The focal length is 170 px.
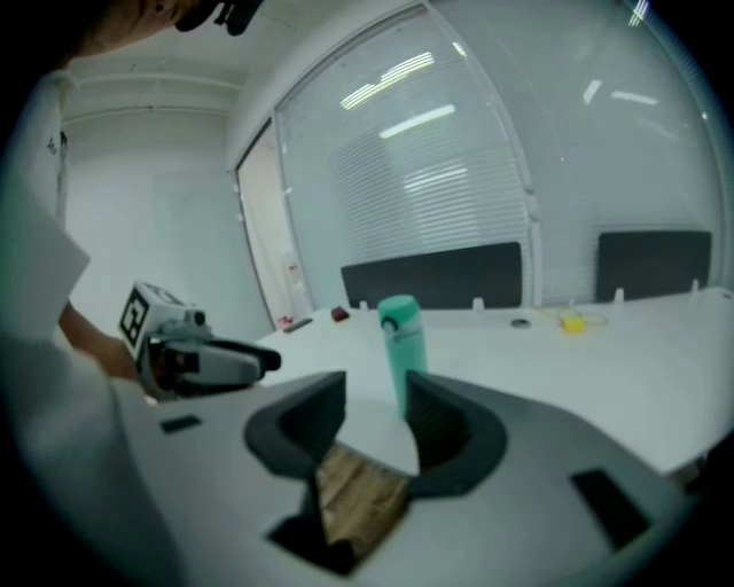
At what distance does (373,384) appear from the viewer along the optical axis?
389 mm

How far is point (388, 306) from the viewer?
0.230 metres

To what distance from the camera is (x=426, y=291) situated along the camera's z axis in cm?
69.3

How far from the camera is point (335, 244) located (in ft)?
3.031

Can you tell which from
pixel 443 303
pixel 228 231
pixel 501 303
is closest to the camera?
pixel 501 303

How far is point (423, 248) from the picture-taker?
0.678 meters

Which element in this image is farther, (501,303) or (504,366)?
(501,303)

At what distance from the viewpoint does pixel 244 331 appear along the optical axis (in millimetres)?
1562

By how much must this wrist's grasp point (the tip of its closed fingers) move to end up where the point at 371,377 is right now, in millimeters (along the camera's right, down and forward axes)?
(10, 173, 307)

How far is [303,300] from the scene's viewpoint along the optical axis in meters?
2.194

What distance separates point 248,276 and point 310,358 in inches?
61.80

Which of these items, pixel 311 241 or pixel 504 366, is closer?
pixel 504 366

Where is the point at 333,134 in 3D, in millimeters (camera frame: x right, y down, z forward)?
(-197, -830, 732)

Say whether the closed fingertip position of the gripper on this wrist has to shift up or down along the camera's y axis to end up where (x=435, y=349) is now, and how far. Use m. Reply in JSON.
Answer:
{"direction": "down", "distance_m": 0.119}

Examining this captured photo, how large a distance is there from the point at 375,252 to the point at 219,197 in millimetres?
1877

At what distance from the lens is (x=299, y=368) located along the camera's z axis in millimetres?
511

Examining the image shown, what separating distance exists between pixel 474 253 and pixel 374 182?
0.520 m

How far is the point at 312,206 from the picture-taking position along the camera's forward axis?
94.0cm

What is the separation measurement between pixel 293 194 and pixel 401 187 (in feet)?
2.502

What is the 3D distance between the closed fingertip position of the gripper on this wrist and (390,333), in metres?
0.124

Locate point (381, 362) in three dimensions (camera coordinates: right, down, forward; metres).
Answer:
(0.032, 0.207, 0.465)

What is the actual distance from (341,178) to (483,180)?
25.57 inches

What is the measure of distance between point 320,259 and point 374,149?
662mm

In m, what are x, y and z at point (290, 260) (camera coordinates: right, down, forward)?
(-1.073, -0.390, 2.205)

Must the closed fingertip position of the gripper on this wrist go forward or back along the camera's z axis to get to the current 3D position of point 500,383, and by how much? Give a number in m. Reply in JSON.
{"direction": "forward", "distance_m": 0.177}

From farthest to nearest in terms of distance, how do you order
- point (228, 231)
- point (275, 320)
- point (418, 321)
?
point (275, 320)
point (228, 231)
point (418, 321)

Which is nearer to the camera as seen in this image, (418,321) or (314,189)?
(418,321)
